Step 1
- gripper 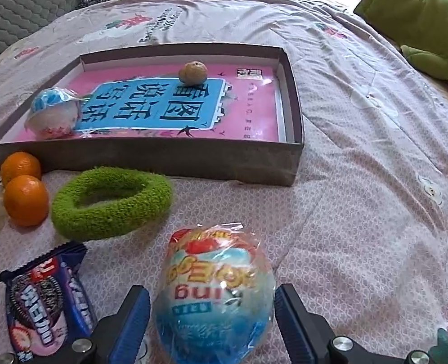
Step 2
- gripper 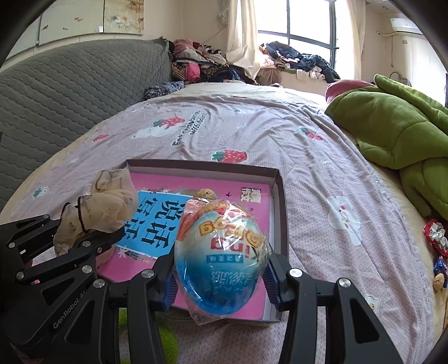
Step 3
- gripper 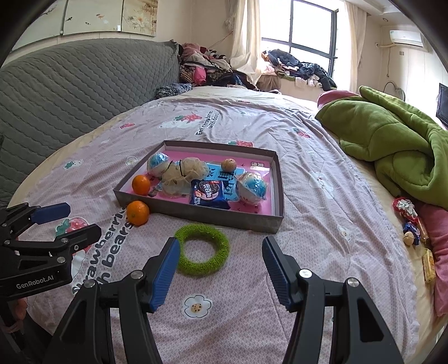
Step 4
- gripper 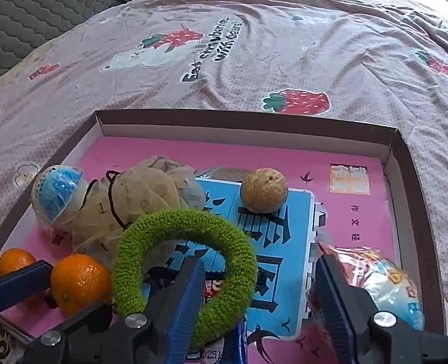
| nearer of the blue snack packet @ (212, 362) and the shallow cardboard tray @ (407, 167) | The blue snack packet. |
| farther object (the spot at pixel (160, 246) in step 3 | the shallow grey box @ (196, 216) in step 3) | The shallow grey box @ (196, 216) in step 3. |
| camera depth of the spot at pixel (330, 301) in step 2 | 6.1 centimeters. |
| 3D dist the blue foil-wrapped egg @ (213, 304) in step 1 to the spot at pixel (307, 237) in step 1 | 9.0 centimeters. |
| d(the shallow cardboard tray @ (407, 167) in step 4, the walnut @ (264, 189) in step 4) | 11.1 centimeters. |
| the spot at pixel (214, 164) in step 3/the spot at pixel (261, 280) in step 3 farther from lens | The spot at pixel (214, 164) in step 3. |
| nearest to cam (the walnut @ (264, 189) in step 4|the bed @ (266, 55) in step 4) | The walnut. |
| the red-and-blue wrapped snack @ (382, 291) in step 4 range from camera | 10.9 centimeters. |
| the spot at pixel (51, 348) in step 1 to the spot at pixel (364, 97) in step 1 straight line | 36.4 centimeters. |
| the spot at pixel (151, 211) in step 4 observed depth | 16.6 centimeters. |
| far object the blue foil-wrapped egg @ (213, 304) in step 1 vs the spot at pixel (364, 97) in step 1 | The spot at pixel (364, 97) in step 1. |
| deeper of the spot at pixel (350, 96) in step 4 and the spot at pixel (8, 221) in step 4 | The spot at pixel (350, 96) in step 4. |
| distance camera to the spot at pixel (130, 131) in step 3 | 55.1 centimeters. |
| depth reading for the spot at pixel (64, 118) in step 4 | 34.2 centimeters. |
